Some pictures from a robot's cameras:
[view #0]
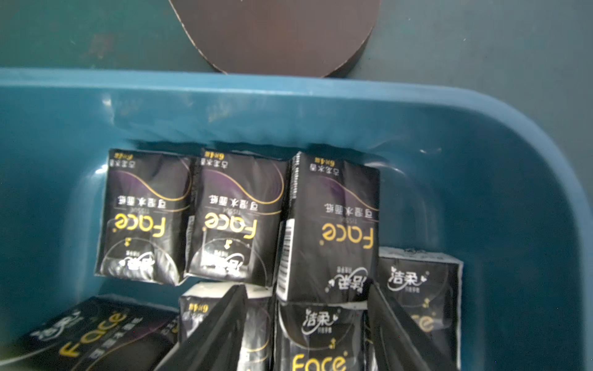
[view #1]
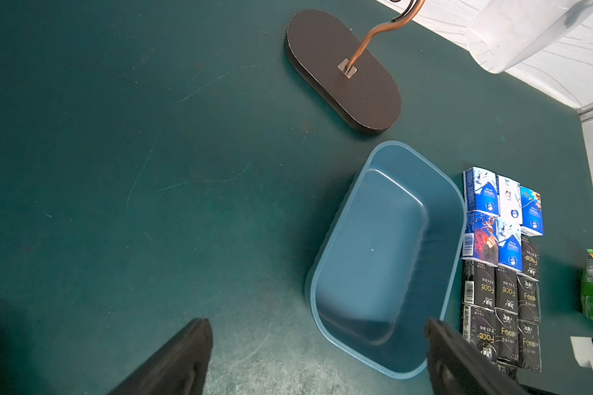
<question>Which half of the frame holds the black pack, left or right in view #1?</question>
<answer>right</answer>
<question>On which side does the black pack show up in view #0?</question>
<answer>left</answer>
